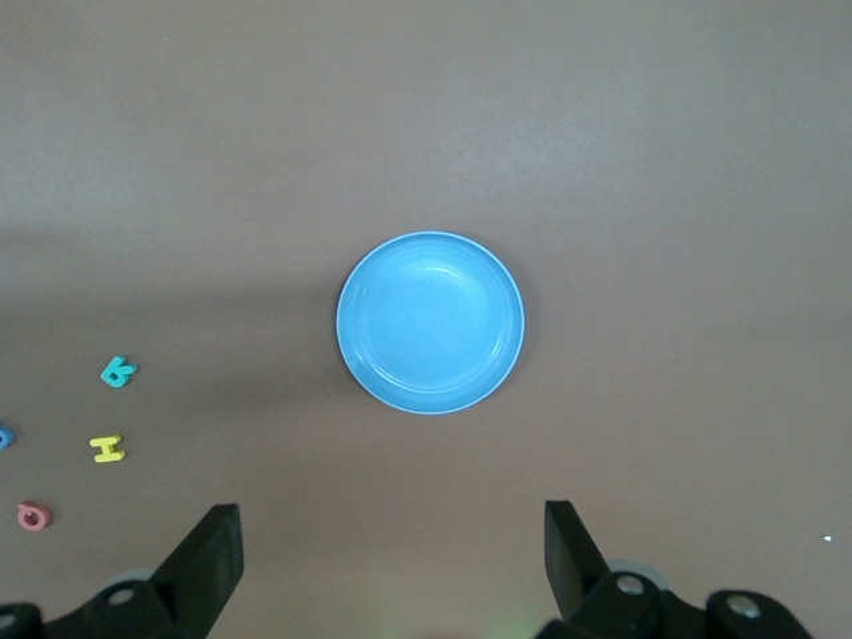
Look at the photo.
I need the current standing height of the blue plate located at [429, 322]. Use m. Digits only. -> 0.017
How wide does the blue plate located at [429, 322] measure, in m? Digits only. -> 0.196
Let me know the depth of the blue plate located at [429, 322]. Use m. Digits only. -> 0.560
